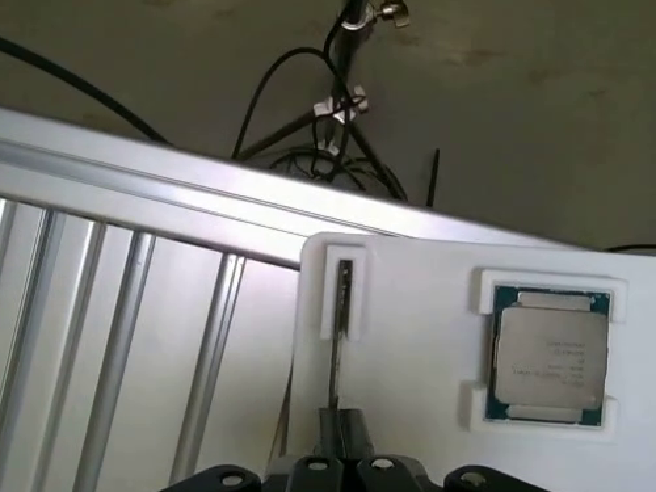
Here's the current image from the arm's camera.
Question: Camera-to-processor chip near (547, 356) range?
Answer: approximately 20.3 centimeters

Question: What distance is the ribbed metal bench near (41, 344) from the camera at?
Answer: approximately 21.6 centimeters

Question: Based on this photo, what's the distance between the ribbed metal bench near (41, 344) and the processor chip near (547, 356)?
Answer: approximately 20.8 centimeters

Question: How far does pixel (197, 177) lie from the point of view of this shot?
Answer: approximately 21.8 centimeters

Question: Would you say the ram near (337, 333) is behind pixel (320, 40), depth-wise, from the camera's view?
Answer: no

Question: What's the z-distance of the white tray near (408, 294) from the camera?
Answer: approximately 21.4 centimeters

